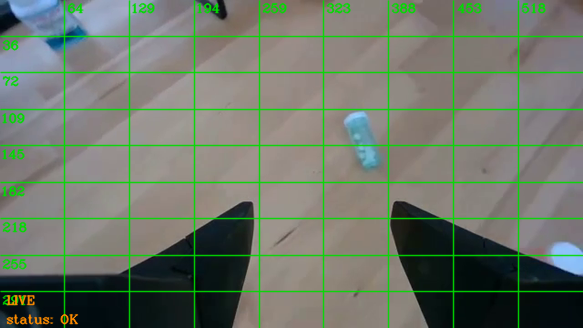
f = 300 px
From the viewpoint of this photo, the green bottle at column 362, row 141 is 34.1 centimeters away.
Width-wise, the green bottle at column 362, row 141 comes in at 2.9 centimeters.
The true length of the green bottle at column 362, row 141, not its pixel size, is 7.0 centimeters.
